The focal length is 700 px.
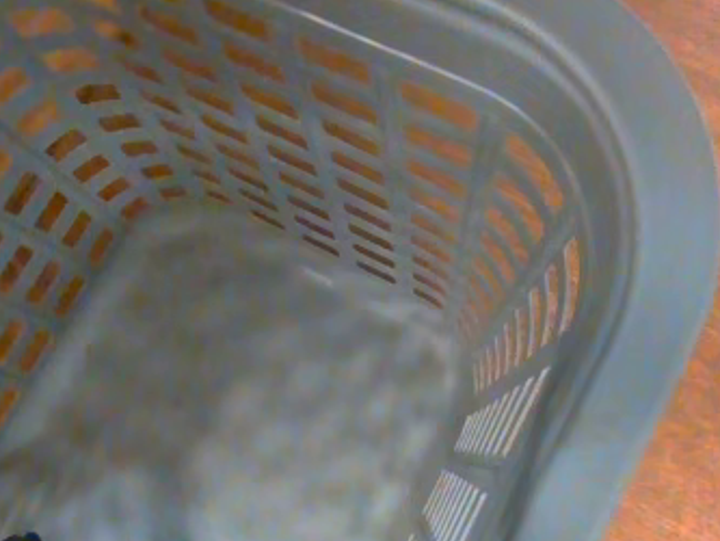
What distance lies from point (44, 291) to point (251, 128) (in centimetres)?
18.2

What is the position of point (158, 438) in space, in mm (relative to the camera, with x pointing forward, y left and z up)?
(404, 115, -97)

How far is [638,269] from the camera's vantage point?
13.8cm

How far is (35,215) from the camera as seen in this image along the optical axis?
1.215 feet

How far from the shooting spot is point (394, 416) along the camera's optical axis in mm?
389

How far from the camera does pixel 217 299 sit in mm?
425

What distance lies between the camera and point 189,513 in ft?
1.278

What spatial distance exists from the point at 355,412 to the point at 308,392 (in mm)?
30

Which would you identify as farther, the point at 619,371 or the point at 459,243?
the point at 459,243

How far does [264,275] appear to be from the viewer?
425mm

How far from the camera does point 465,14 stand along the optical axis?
166 millimetres

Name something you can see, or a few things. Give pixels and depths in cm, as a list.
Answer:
- grey basket (660, 210): 14.1 cm

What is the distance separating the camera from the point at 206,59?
0.850 ft

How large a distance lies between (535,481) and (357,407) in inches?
10.50

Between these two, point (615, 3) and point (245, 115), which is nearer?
point (615, 3)

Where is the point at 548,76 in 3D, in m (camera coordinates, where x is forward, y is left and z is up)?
(0.158, -0.042, 0.043)

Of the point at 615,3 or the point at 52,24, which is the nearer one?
the point at 615,3

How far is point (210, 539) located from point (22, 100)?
241 millimetres
